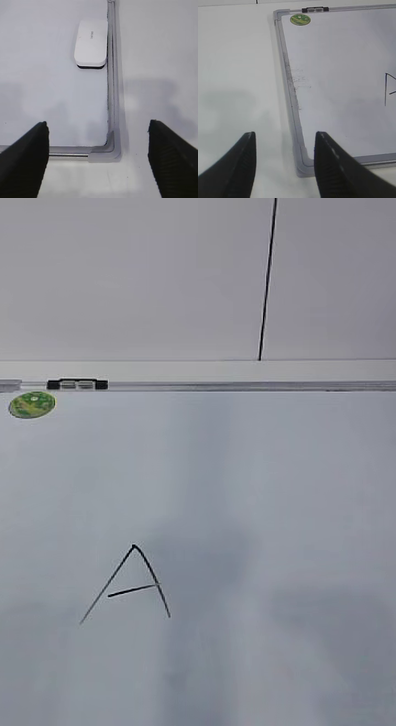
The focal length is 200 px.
Camera-to-board at (288, 82) range? Answer: roughly 40.2 centimeters
Sideways adjustment for the board at (288, 82)? Answer: right 0.8 centimeters
